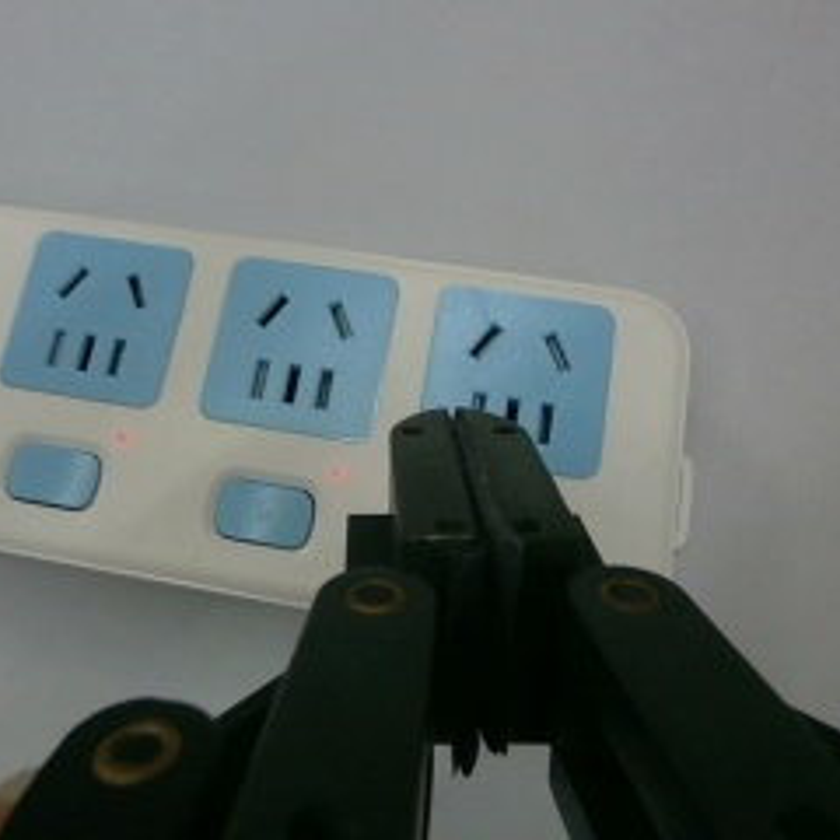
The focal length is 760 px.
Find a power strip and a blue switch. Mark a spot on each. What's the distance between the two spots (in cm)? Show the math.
Power strip: pixel (127, 393), depth ≈ 14.9 cm
Blue switch: pixel (264, 512), depth ≈ 14.1 cm
Offset across the image ≈ 3.6 cm
Depth offset = 14.9 - 14.1 = 0.8 cm
Straight-line distance = sqrt(offset across the image^2 + depth offset^2) = sqrt(3.6^2 + 0.8^2) = 3.7 cm
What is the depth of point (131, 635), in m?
0.166
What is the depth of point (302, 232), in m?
0.189
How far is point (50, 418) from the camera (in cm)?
14.8
